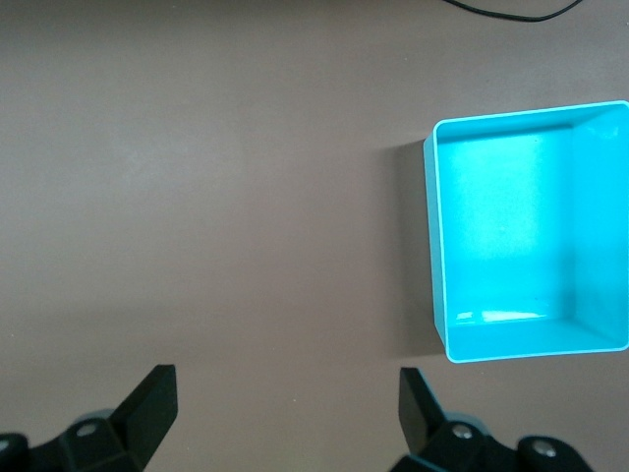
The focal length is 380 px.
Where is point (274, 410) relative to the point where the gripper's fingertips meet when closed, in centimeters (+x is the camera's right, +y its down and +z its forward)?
(-6.2, 23.6, 48.4)

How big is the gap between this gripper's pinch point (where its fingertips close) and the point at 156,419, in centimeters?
5.5

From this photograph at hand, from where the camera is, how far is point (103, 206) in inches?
24.35

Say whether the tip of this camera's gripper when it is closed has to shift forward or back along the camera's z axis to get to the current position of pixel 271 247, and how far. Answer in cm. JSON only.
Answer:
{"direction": "forward", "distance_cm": 44.8}

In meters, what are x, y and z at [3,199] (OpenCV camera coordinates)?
(-0.521, -0.064, 0.625)

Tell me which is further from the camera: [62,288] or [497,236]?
[62,288]

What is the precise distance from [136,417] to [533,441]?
0.375 feet

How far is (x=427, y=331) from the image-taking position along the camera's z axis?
616 millimetres

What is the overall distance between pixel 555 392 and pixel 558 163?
1.214ft

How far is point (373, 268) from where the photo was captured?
607mm

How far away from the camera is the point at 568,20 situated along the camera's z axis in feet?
1.788

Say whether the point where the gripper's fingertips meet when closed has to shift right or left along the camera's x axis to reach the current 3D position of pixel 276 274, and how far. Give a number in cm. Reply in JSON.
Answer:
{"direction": "left", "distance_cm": 5.4}

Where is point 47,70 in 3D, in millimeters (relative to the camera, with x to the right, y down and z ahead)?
(-425, -264, 595)

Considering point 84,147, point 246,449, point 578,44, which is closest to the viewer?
point 578,44

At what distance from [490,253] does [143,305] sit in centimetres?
57.2

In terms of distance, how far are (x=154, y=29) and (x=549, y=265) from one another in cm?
71.4

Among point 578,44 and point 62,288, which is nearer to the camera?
point 578,44

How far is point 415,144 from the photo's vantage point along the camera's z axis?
0.579 meters

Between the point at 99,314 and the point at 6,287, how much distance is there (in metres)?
0.168

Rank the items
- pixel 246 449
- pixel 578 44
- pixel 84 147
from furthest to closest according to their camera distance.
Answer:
pixel 246 449 > pixel 84 147 > pixel 578 44

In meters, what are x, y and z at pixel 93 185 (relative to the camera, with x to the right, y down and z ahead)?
(-0.363, -0.085, 0.614)

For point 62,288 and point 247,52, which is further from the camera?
point 62,288

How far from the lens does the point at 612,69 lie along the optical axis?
21.67 inches

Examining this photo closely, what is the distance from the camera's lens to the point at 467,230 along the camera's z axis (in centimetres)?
59.1

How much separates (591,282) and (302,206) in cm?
45.4

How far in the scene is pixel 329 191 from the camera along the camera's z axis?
595 mm

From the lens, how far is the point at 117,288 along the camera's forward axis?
0.635 metres
